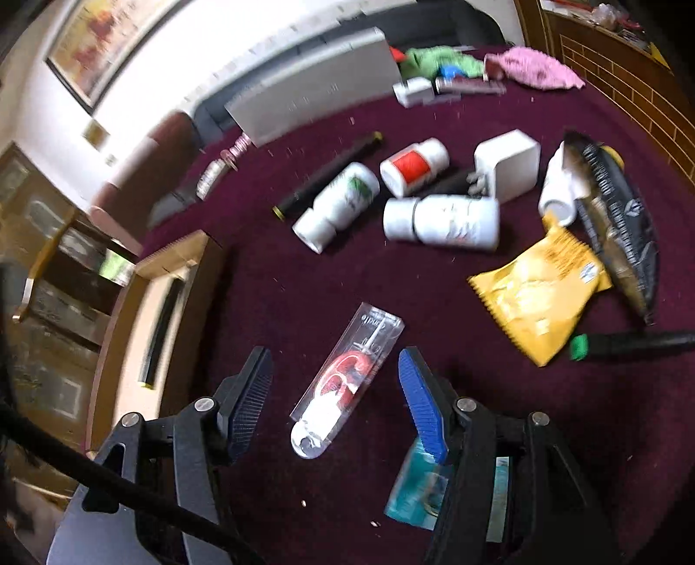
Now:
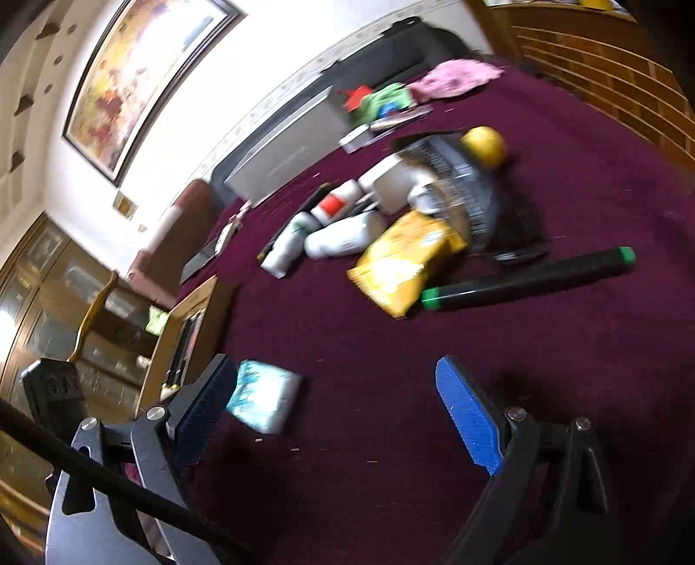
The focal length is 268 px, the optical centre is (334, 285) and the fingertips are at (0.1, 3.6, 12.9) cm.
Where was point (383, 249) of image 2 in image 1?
[534, 268]
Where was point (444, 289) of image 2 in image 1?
[591, 339]
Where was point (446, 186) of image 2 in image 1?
[600, 210]
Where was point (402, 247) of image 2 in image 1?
[558, 275]
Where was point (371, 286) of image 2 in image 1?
[512, 314]
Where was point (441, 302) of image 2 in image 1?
[589, 355]
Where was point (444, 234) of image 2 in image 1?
[598, 269]
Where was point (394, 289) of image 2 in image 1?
[545, 328]
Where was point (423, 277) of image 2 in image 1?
[576, 320]
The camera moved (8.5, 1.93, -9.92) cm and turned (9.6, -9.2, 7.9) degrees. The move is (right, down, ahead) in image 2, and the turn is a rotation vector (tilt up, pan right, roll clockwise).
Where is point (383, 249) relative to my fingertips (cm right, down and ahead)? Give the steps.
Same point in image 1: (534, 268)
Lens distortion: too large to triangulate
Estimated depth ≈ 19.5 cm
Right of the camera ≈ 3.7 cm
Down from the camera ≈ -2.7 cm
Offset = (right, down, depth) − fingertips = (3.7, -2.7, 19.5) − (0.1, 3.6, 12.9) = (3.6, -6.3, 6.6) cm
Is that point where the fingertips would close? no
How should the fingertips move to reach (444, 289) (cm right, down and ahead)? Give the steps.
Same point in image 1: (591, 339)
Lens distortion: too large to triangulate
Estimated depth ≈ 16.0 cm
Right of the camera ≈ 7.0 cm
Down from the camera ≈ 0.3 cm
Offset = (right, down, depth) − fingertips = (7.0, 0.3, 16.0) − (0.1, 3.6, 12.9) = (6.9, -3.3, 3.1) cm
Is that point where the fingertips would close? no
